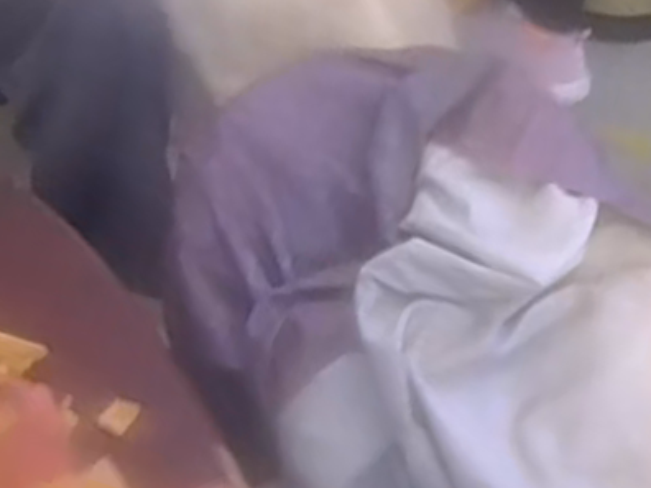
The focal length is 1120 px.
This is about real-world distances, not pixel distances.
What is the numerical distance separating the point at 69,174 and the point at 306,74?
0.268m

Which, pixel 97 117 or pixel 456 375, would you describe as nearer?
pixel 456 375

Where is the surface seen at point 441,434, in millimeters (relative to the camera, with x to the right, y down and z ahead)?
(73, 120, 696)

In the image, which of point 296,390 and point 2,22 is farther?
point 2,22

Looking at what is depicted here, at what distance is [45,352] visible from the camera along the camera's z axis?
0.669m

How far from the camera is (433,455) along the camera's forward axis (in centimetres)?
68.9

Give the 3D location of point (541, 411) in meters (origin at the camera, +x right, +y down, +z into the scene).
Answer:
(0.145, 0.112, 0.734)

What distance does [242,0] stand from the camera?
4.378ft

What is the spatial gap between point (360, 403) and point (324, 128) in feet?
0.757

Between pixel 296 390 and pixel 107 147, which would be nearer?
pixel 296 390

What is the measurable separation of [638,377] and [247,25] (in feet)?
2.449

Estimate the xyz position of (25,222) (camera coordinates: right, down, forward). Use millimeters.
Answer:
(-199, -14, 786)

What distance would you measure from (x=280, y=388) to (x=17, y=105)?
399 mm

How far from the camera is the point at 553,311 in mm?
787

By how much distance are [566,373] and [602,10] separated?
2.898ft

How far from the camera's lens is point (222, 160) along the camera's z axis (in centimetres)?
82.5

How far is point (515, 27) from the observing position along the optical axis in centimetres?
145.1

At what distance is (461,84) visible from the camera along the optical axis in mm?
860

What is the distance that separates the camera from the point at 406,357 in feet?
2.338

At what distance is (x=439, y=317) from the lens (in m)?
0.748

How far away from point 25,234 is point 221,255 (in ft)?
0.423
